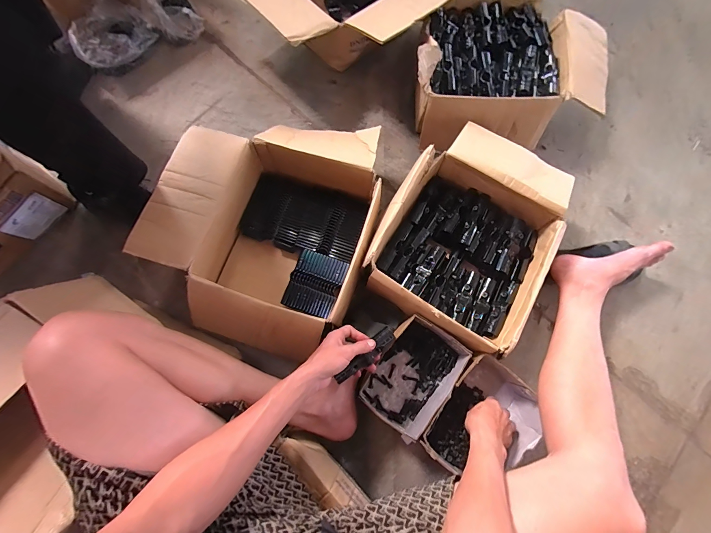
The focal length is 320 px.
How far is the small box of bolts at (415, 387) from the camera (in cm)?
63.8
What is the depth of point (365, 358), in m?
0.550
